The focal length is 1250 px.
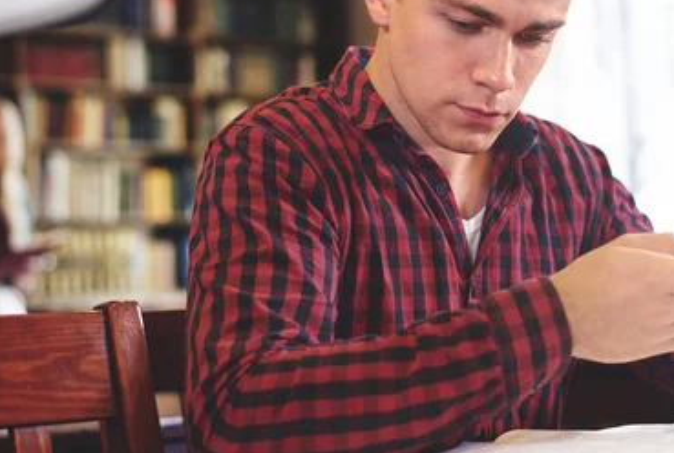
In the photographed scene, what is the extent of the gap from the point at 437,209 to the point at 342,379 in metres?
0.40

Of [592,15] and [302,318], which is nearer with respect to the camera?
[302,318]

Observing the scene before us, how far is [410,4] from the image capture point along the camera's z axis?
1278mm

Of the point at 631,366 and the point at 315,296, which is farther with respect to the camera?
the point at 631,366

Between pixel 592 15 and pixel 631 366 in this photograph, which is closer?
pixel 631 366

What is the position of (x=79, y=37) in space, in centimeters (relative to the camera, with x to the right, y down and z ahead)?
(-123, -91, 606)

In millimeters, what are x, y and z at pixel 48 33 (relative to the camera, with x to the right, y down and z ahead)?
(-1361, -911, 5980)

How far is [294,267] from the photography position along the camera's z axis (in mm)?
1082

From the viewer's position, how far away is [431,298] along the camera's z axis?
1288 mm

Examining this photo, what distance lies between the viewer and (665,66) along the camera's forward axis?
5475mm

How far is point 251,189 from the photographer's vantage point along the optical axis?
114 cm

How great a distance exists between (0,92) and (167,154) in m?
0.86

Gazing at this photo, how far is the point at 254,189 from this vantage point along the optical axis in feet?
3.75

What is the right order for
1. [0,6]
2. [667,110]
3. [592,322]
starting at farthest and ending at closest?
[667,110]
[0,6]
[592,322]

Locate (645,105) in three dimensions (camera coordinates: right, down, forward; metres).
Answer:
(1.40, -0.55, 5.57)

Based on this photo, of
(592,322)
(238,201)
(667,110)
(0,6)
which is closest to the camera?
(592,322)

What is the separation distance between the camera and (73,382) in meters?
1.09

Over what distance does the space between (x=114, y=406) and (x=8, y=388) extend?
102mm

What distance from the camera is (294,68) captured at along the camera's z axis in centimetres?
664

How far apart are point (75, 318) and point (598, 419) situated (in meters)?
0.91

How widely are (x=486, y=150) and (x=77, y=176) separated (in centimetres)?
476

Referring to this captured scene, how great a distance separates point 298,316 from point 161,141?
5185 mm

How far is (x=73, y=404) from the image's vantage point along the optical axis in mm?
1087
